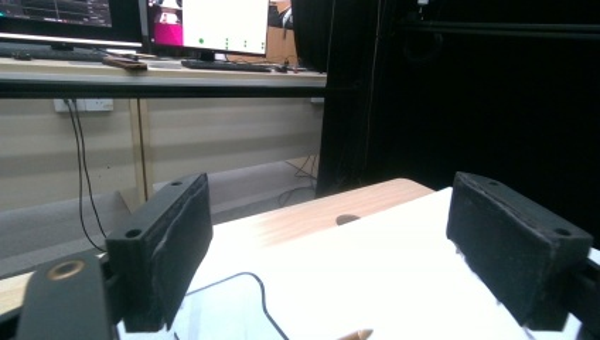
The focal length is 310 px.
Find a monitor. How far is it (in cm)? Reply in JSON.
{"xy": [208, 27], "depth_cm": 157.1}
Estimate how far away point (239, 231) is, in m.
0.412
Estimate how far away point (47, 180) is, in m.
1.130
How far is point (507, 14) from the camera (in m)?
1.054
